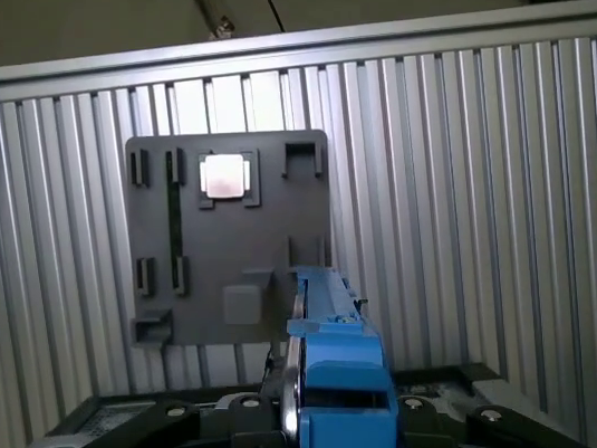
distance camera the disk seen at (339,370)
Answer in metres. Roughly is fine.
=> 0.10 metres
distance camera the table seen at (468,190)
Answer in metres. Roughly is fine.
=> 0.45 metres
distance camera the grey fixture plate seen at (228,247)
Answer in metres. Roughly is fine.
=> 0.45 metres
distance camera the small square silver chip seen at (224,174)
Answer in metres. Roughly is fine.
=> 0.43 metres
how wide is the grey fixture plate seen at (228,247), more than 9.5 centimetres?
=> yes
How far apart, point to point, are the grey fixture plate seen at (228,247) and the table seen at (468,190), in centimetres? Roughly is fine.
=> 25 centimetres
